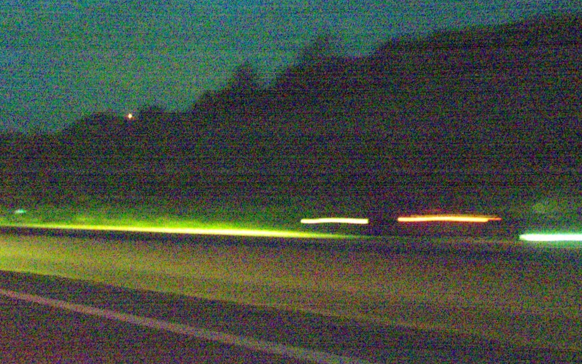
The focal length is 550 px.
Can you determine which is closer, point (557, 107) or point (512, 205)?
point (512, 205)

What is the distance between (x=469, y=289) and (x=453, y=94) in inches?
1451

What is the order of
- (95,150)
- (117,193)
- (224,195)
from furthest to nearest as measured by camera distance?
(95,150), (117,193), (224,195)

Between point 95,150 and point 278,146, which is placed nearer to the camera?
point 278,146

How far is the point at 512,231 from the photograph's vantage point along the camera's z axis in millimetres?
17326

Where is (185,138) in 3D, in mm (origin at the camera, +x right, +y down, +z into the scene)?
(-11085, -4433, 57368)

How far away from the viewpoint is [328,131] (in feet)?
137

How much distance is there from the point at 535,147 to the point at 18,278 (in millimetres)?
25454

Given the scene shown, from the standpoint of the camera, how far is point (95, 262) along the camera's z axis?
35.1 feet

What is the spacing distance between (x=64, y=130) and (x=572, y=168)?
6500 cm

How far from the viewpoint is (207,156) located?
165 ft

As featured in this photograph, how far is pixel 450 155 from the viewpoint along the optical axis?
34078 millimetres

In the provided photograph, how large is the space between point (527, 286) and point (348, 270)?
2.14 meters

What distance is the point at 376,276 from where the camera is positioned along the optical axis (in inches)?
274

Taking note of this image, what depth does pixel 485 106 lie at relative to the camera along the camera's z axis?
37799 millimetres

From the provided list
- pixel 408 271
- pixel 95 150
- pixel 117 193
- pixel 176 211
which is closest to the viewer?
pixel 408 271

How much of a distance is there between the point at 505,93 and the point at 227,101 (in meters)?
28.1

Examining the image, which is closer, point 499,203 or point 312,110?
point 499,203

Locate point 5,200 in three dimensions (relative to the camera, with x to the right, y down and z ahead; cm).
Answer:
(-3233, 203, 6050)

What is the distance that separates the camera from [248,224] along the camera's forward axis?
35.3 metres

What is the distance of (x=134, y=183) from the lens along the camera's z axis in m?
48.8

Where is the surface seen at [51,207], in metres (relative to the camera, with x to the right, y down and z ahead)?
(-24.72, 2.53, 55.44)

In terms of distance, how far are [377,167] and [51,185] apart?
43923 mm
